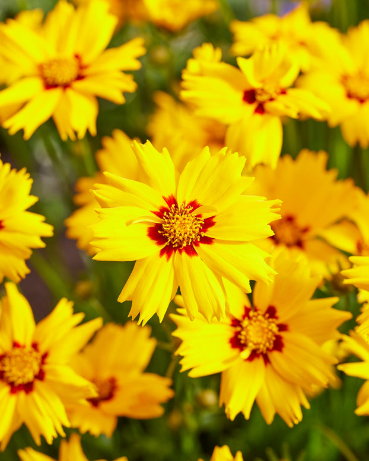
**What does the yellow disc florets seen at x=181, y=226 measure across? Answer in cm. Round it. Say it as you would aloud.**
One centimetre.

**the coreopsis flower seen at x=184, y=231 broader than 2 centimetres**
Yes.

**what depth is the coreopsis flower seen at x=184, y=231 at
Answer in cm. Round it. Say it as you would aloud.**
Twenty-two centimetres.

